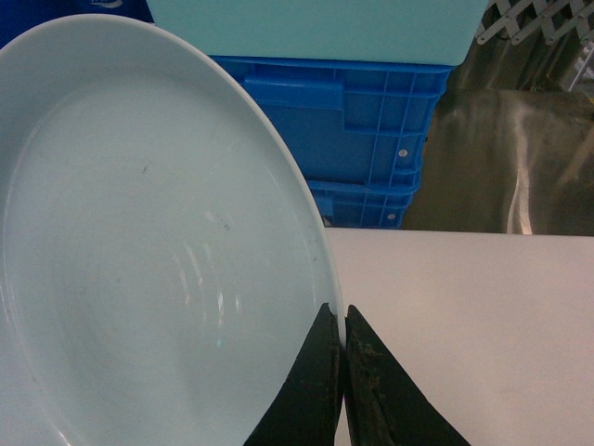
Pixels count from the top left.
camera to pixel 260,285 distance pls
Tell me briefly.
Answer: Relative to the camera, pixel 260,285 sits at a depth of 11.3 cm.
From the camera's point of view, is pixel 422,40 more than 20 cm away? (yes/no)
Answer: yes
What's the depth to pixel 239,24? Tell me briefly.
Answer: From the lens, pixel 239,24 is about 34.8 cm away.
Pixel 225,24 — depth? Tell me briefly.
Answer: Relative to the camera, pixel 225,24 sits at a depth of 34.9 cm.
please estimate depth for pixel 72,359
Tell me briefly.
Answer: Pixel 72,359 sits 14.8 cm from the camera.
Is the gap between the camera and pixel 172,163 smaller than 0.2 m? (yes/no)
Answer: yes
